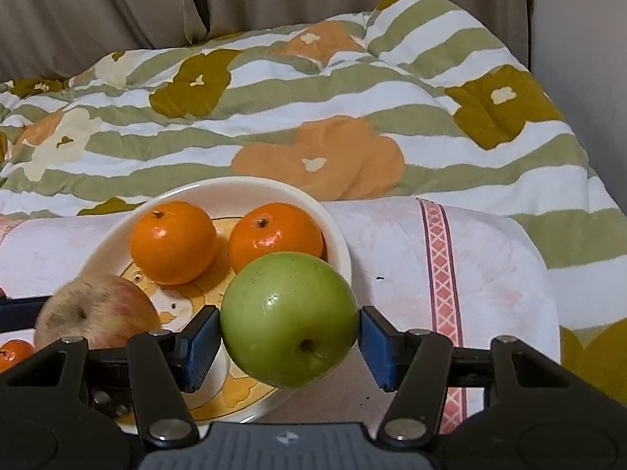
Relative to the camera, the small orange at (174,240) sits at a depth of 25.1 centimetres.
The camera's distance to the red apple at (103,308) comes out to 17.3 centimetres.
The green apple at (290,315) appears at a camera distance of 11.9 centimetres.
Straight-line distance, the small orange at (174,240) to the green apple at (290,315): 15.1 centimetres.
